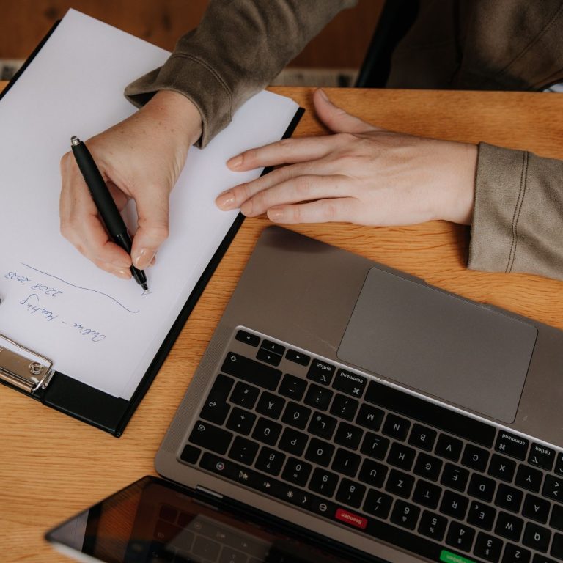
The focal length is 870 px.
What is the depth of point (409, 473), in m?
0.572
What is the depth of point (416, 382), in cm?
59.5
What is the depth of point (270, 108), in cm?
67.0
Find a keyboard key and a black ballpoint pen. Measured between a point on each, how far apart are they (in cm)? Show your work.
Keyboard key: at (429, 413), depth ≈ 58.7 cm
Black ballpoint pen: at (105, 203), depth ≈ 57.5 cm
Gap in the image plane ≈ 25.9 cm
Depth gap = 58.7 - 57.5 = 1.2 cm
Total distance = sqrt(gap in the image plane^2 + depth gap^2) = sqrt(25.9^2 + 1.2^2) = 25.9 cm
